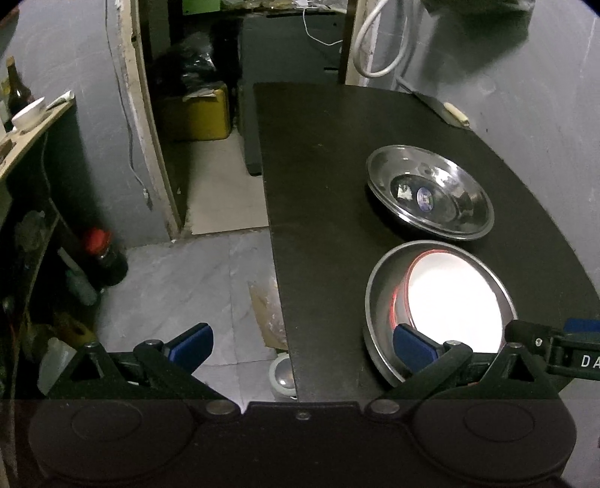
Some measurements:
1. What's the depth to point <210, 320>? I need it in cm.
It's 97.0 cm away.
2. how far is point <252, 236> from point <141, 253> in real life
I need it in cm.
About 53.1 cm.
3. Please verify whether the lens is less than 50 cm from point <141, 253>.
no
